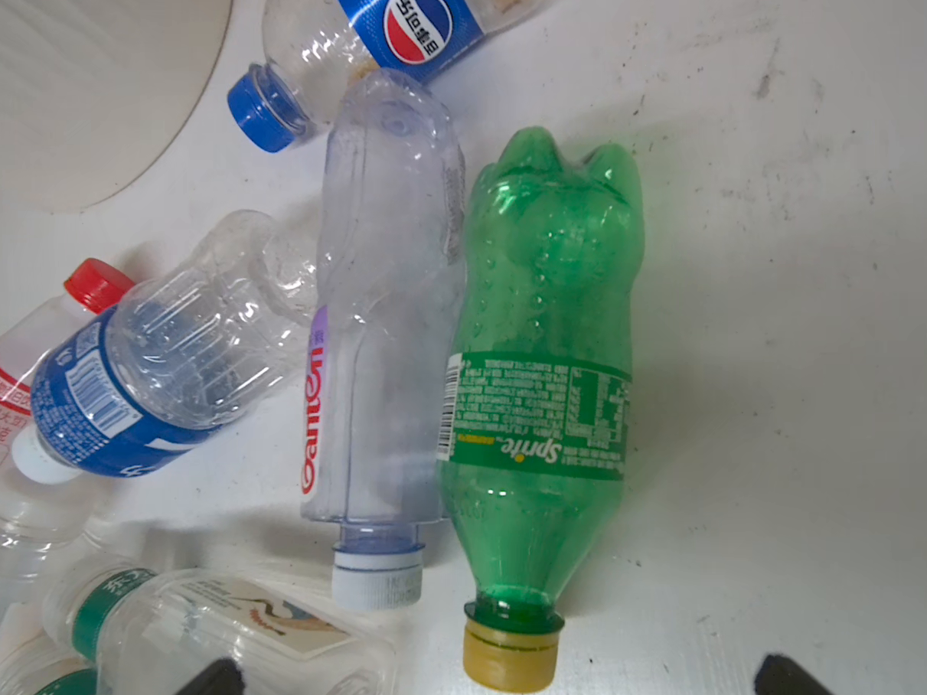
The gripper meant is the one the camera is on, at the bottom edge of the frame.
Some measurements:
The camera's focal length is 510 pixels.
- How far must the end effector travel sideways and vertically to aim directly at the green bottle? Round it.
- right 1 cm; up 1 cm
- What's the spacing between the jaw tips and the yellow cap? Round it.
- about 6 cm
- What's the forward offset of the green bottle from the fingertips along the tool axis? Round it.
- about 6 cm
